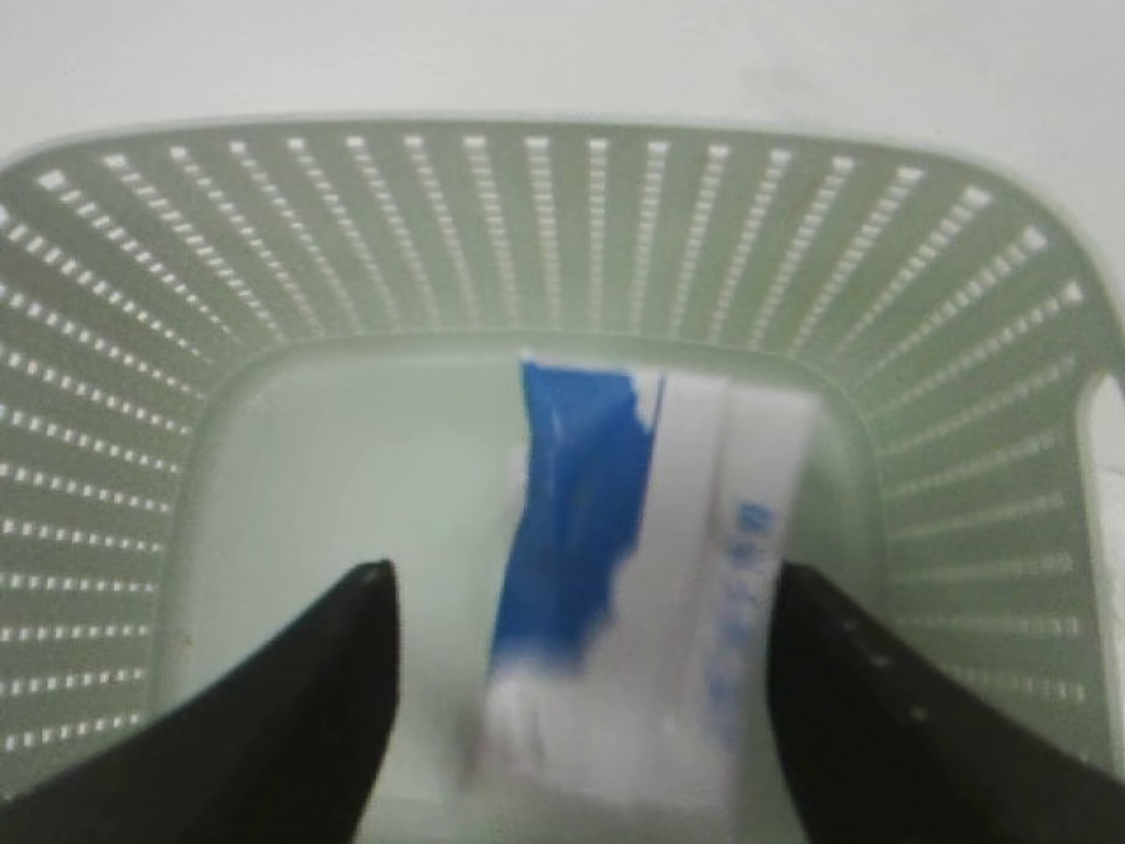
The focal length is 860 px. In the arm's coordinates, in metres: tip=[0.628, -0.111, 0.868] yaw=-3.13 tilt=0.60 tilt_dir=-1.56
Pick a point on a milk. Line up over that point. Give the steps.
Milk: at (651, 563)
Where the gripper would land: (576, 624)
Gap right in the picture ≈ 0.019 m
Gap up in the picture ≈ 0.015 m
Picture right, in the arm's axes = (cos(yaw), sin(yaw)) = (cos(-3.13), sin(-3.13)) = (-1.000, -0.012)
Picture up, in the arm's axes = (-sin(yaw), cos(yaw)) = (0.012, -1.000)
Move = gap right × picture right + gap up × picture up = 0.019 × (-1.000, -0.012) + 0.015 × (0.012, -1.000) = (-0.019, -0.015) m
Target = tip + move = (0.628, -0.111) + (-0.019, -0.015) = (0.609, -0.126) m
Distance to move = √((-0.019)² + (-0.015)²) = 0.024 m
Lined up to begin with (within 0.02 m)? 0.024 ≥ 0.02, so no
